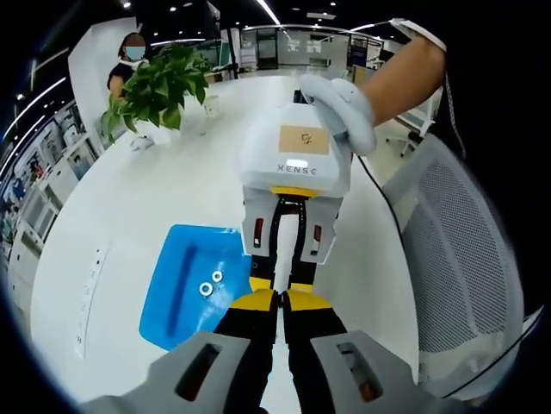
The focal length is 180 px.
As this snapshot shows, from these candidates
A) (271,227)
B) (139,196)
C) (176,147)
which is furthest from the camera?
(176,147)

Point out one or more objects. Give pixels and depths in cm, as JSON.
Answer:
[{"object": "blue container", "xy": [171, 294], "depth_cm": 20.1}]

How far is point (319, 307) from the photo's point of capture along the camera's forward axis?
0.08m

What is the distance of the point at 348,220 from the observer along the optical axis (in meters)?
0.29

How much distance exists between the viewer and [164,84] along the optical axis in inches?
11.94

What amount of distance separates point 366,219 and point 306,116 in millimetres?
254

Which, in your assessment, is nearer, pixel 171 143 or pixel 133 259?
pixel 133 259

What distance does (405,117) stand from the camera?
1.44 meters

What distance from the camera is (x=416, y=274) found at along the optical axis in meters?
0.24

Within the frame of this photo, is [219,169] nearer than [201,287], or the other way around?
[201,287]

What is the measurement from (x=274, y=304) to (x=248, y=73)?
6.20 metres

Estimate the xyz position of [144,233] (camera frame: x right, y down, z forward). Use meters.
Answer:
(-0.266, 0.051, 0.281)

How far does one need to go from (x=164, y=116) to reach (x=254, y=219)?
1.532 ft

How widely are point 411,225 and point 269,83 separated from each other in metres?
1.21

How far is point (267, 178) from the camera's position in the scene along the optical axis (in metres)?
0.10

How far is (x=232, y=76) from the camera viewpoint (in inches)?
54.86

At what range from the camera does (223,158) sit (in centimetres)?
42.3

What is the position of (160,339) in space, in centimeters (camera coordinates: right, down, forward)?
(-15.0, 16.6, 14.5)
